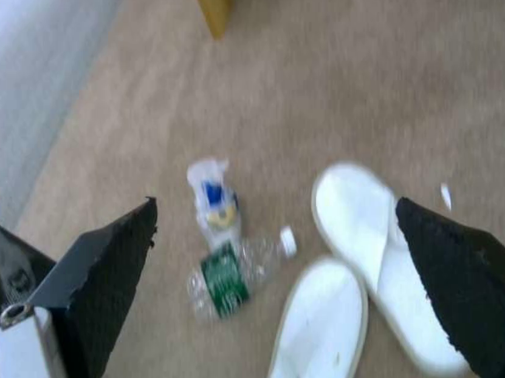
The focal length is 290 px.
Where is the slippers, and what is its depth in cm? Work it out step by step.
Pixel: (321, 332)
Edge pixels: (279, 325), (362, 345)
Apparent span = √((362 − 279)² + (345 − 325)²) = 85 px
Actual span ≈ 10.5 cm
Distance = focal length × actual span ÷ apparent span = 290 × 10.5 ÷ 85 = 35.8 cm
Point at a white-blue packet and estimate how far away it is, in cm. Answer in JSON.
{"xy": [215, 202], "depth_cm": 47.1}
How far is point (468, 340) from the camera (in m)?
0.086
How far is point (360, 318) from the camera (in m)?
0.360
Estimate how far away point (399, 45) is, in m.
0.522
